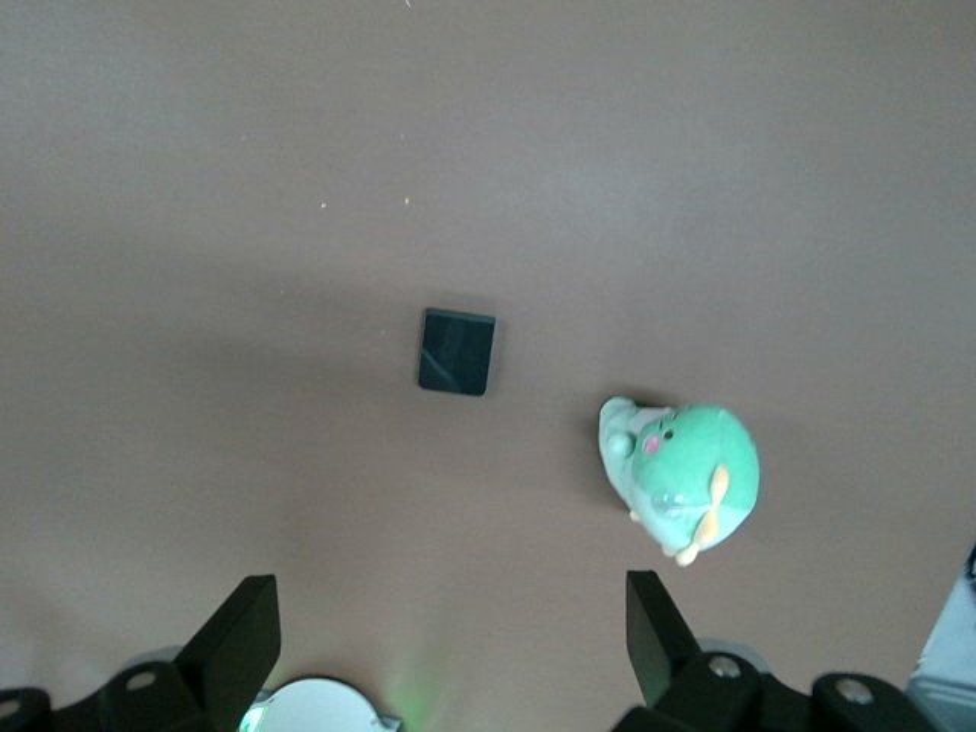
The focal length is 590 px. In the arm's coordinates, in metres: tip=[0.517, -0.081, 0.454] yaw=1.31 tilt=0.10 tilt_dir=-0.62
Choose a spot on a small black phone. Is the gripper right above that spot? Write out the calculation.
Small black phone: at (455, 351)
Spot straight below the gripper: (491, 336)
Gap right in the picture ≈ -0.037 m
Gap up in the picture ≈ -0.015 m
Picture right, in the arm's axes = (cos(yaw), sin(yaw)) = (cos(1.31), sin(1.31)) = (0.258, 0.966)
Picture up, in the arm's axes = (-sin(yaw), cos(yaw)) = (-0.966, 0.258)
Move = gap right × picture right + gap up × picture up = -0.037 × (0.258, 0.966) + (-0.015) × (-0.966, 0.258) = (0.005, -0.040) m
Target = tip + move = (0.517, -0.081) + (0.005, -0.040) = (0.522, -0.121) m
Distance to move = √(0.005² + (-0.040)²) = 0.040 m
Lined up (within 0.02 m)? 0.040 ≥ 0.02, so no
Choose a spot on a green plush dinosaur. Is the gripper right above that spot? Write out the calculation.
Green plush dinosaur: at (679, 478)
Spot straight below the gripper: (491, 336)
Gap right in the picture ≈ 0.151 m
Gap up in the picture ≈ -0.089 m
Picture right, in the arm's axes = (cos(yaw), sin(yaw)) = (cos(1.31), sin(1.31)) = (0.258, 0.966)
Picture up, in the arm's axes = (-sin(yaw), cos(yaw)) = (-0.966, 0.258)
Move = gap right × picture right + gap up × picture up = 0.151 × (0.258, 0.966) + (-0.089) × (-0.966, 0.258) = (0.125, 0.123) m
Target = tip + move = (0.517, -0.081) + (0.125, 0.123) = (0.642, 0.042) m
Distance to move = √(0.125² + 0.123²) = 0.175 m
Lined up (within 0.02 m)? 0.175 ≥ 0.02, so no
